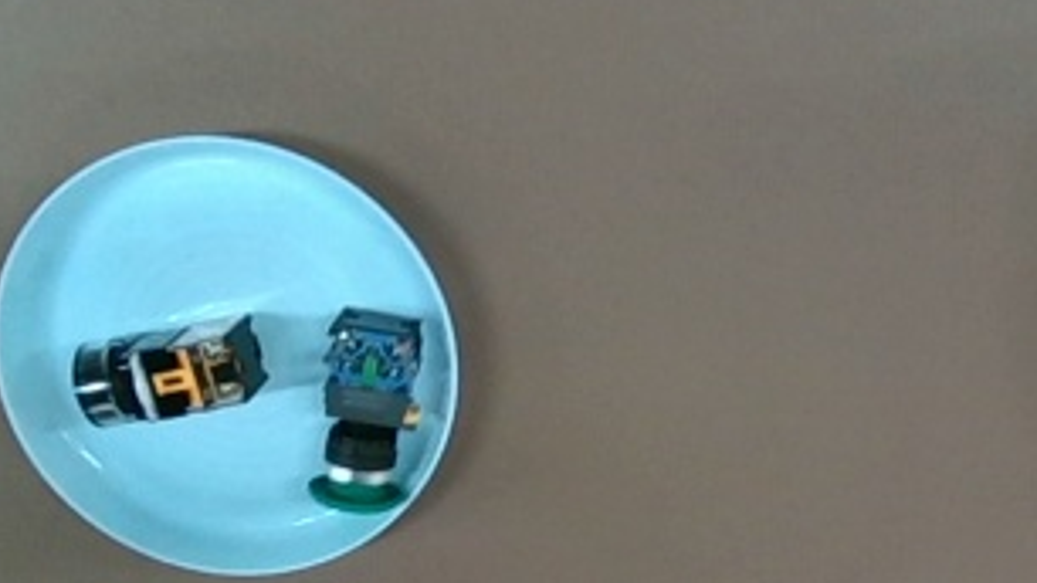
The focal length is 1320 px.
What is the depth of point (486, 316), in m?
0.544
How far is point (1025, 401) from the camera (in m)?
0.562
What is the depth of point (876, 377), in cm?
55.6
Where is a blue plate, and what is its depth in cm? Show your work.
Position in the image: (181, 232)
Edge pixels: (60, 191), (391, 522)
Span in the image = √((391 - 60)² + (522 - 191)²) = 468 px
True span ≈ 18.4 cm
Distance = focal length × true span / span in the image = 1320 × 18.4 / 468 = 51.9 cm
